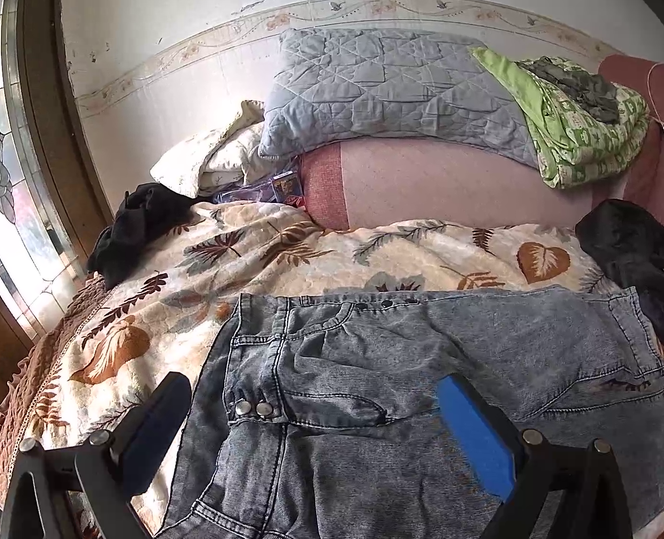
please estimate depth for the surface at (119, 147)
(in centimetres)
Answer:
84.2 cm.
Q: distance between the surface at (158, 121) and the surface at (295, 502)? (in centimetres)
Answer:
109.6 cm.
From the camera, how far is the surface at (158, 121)? (in centimetres)
Answer:
79.4 cm.
What's nearer the camera in this picture, the surface at (354, 324) or the surface at (89, 186)?
Answer:
The surface at (354, 324).
How far from the camera would you say the surface at (399, 97) is? (in centimetres)
Answer:
48.5 cm.
If I'm looking through this camera, how far away is the surface at (333, 350)? (in centimetres)
Answer:
29.7 cm.
